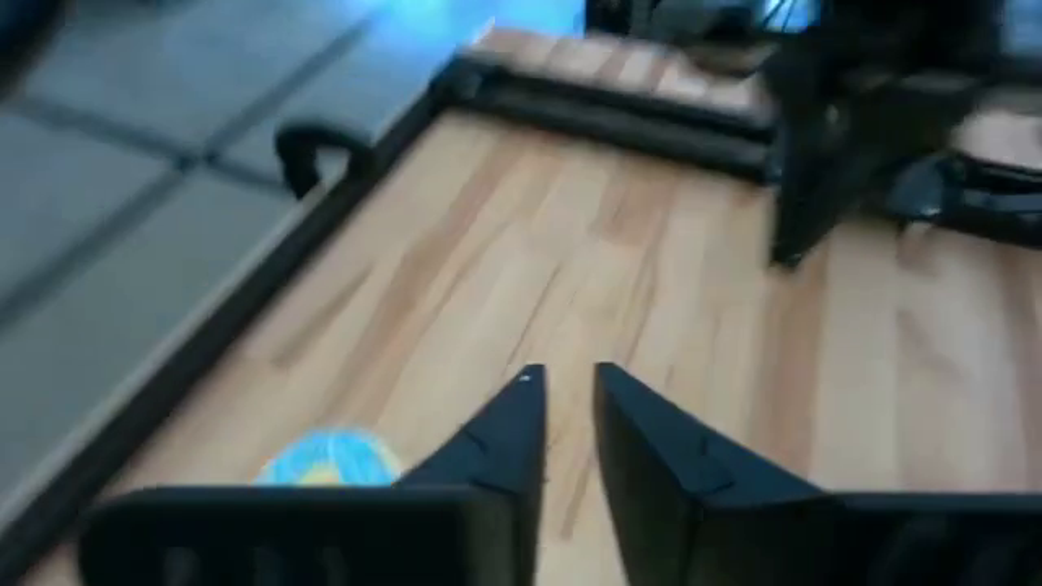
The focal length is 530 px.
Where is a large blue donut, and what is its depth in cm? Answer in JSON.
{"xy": [334, 459], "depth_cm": 26.9}
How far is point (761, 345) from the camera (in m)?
0.336
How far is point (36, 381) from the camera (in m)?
1.308
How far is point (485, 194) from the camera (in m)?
0.432
